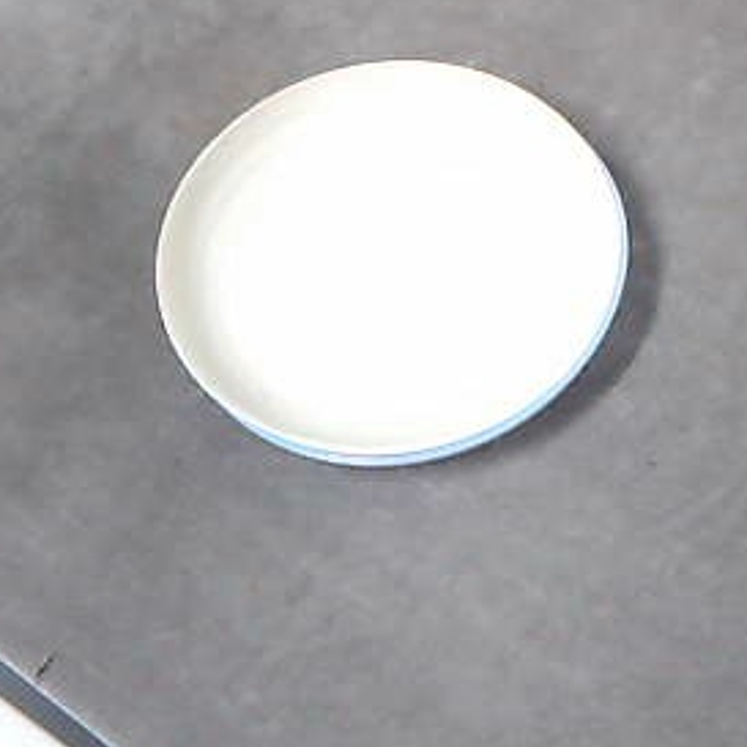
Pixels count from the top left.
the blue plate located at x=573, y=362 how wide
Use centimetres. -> About 20 cm
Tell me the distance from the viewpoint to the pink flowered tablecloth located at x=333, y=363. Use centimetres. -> Not found
